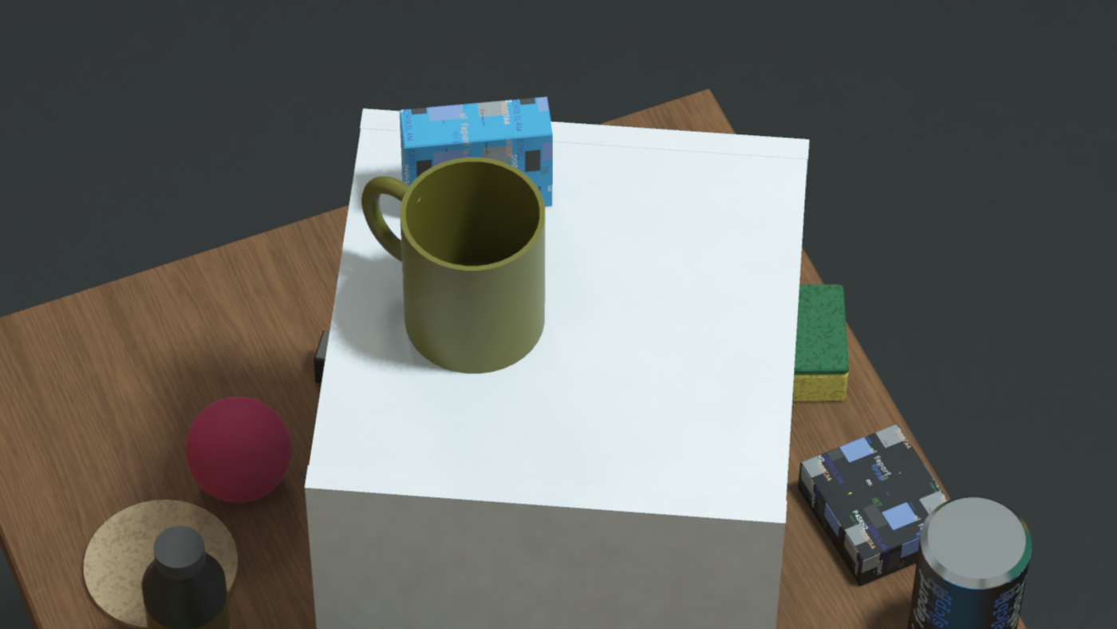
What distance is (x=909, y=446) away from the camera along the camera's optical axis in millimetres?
2438

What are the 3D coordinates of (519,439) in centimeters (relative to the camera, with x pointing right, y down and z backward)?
(-2.1, 6.8, -211.2)

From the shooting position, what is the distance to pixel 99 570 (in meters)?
2.409

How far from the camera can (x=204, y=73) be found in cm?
353.4

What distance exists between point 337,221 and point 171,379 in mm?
167

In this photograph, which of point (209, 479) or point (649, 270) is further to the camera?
point (209, 479)

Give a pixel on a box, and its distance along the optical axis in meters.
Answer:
(871, 501), 2.412 meters

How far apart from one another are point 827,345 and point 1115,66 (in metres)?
1.144

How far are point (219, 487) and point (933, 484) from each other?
446 millimetres

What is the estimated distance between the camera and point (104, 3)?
3.585m

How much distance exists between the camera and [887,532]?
2.398 m

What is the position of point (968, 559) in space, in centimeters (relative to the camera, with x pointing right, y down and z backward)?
(24.1, 14.5, -227.5)

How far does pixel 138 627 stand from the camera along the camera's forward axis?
2.386m

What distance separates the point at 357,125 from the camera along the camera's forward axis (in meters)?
3.497

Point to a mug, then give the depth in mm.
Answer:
[467,232], 2160 mm

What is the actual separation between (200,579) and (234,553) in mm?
136

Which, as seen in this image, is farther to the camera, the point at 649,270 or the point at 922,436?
the point at 922,436

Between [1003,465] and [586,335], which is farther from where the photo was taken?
[1003,465]

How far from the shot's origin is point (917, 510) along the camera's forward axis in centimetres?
240.8
